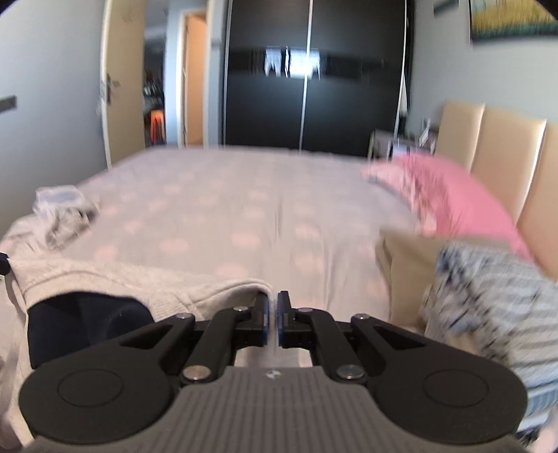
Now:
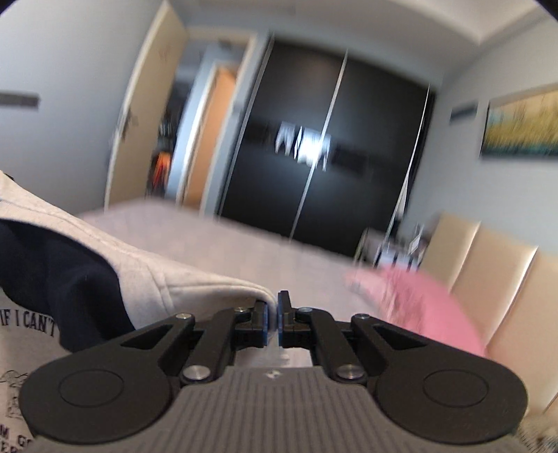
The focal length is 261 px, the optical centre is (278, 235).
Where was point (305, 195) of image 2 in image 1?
[304, 109]
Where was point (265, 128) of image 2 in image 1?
[249, 55]
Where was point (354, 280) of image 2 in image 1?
[370, 174]
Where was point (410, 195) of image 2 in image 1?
[410, 91]
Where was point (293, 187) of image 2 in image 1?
[291, 104]
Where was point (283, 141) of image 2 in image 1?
[269, 62]
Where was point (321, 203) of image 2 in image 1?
[322, 113]
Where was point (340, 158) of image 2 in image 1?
[333, 68]
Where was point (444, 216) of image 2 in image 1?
[447, 103]
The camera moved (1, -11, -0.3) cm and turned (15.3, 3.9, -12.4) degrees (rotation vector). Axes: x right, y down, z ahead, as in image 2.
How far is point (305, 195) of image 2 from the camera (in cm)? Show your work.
Match in image 1: (304, 109)
Lens distortion: too large to triangulate
Depth by eye ≈ 241.0 cm
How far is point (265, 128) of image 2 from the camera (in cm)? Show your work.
Match in image 1: (249, 55)
Lens distortion: too large to triangulate
Depth by eye ≈ 229.8 cm
